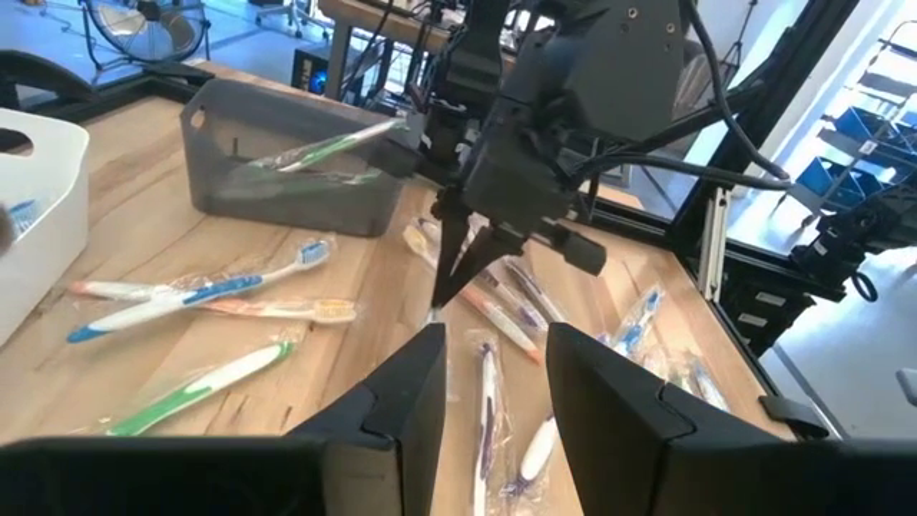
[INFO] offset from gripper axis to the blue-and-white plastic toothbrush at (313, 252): left: 133 millimeters, down: 67 millimeters
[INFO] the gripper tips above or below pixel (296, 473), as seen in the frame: above
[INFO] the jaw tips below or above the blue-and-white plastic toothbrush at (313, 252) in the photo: below
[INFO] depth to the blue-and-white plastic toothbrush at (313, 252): 381 millimeters
